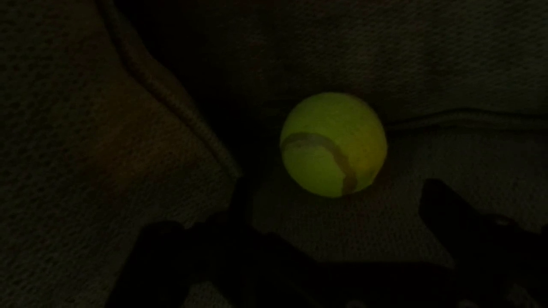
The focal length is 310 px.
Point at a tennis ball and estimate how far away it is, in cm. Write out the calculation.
Pixel: (334, 146)
Edge pixels: (282, 156), (383, 131)
Size in the image = sqrt((383 - 282)**2 + (156 - 131)**2) = 104 px
Actual size ~ 5.8 cm
Depth = focal length * actual size / size in the image = 310 * 5.8 / 104 = 17.3 cm
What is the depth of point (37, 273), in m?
0.119
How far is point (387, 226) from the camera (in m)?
0.172
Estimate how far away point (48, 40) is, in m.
0.112
